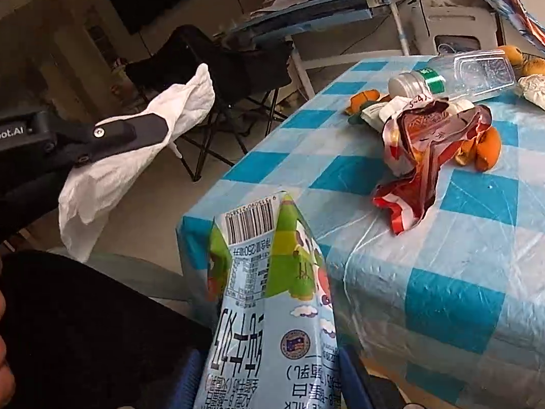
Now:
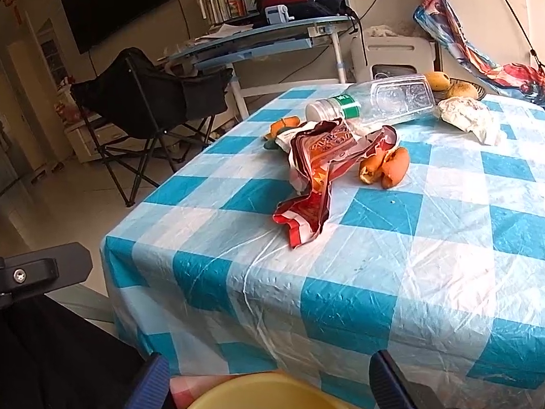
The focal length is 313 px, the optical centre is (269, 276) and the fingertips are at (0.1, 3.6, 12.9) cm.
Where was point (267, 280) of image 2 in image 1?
[370, 269]
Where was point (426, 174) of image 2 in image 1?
[517, 158]
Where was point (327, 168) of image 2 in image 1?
[425, 148]
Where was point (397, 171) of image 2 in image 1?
[491, 153]
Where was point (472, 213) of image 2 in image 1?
out of view
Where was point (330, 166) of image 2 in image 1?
[431, 147]
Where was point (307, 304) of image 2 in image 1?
[413, 297]
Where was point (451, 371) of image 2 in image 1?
[544, 371]
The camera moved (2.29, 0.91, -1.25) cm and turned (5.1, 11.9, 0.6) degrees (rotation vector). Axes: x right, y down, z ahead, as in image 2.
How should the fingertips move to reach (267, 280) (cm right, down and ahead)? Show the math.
In image 1: (370, 269)
Lens distortion: too large to triangulate
Depth ≈ 19.6 cm
Right of the camera = (x − centre x) × depth / focal length = (267 − 269) × 19.6 / 313 = -0.1 cm
Down from the camera = (y − centre y) × depth / focal length = (280 − 276) × 19.6 / 313 = 0.3 cm
Offset = (right, down, depth) − fingertips = (-0.1, 0.3, 19.6) − (0.1, 3.6, 12.9) = (-0.2, -3.3, 6.7) cm
Between the fingers? no
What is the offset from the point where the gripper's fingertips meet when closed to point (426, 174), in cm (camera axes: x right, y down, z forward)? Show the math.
In image 1: (517, 158)
Lens distortion: too large to triangulate
Depth ≈ 24.2 cm
Right of the camera ≈ 13.9 cm
Down from the camera ≈ -9.0 cm
Offset = (right, down, depth) − fingertips = (13.9, -9.0, 24.2) − (0.1, 3.6, 12.9) = (13.8, -12.6, 11.3) cm
Between the fingers? no
